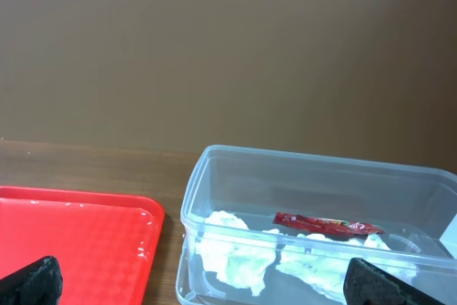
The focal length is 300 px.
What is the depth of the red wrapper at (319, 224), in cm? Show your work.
Actual span ≈ 13.7 cm
Opposite edges: (274, 219), (381, 233)
Span in pixels = √((381 − 274)² + (233 − 219)²) = 108 px
Distance from the camera = focal length × actual span / span in pixels = 300 × 13.7 / 108 = 38.1 cm
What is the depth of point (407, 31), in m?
0.497
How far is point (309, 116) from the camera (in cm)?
57.8
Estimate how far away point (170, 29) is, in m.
0.533
